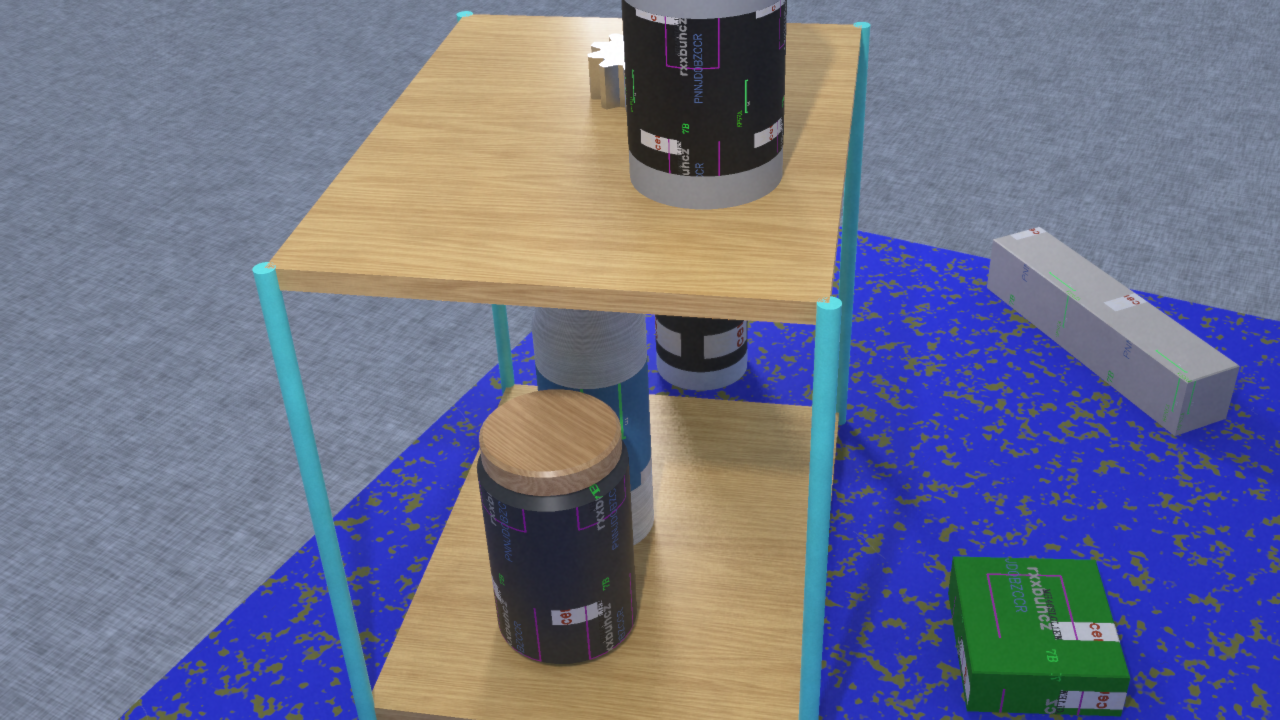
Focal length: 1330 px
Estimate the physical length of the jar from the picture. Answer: 139 millimetres
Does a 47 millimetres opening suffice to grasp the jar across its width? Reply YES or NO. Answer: NO
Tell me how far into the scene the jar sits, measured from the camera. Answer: 626 millimetres
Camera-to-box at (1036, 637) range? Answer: 664 millimetres
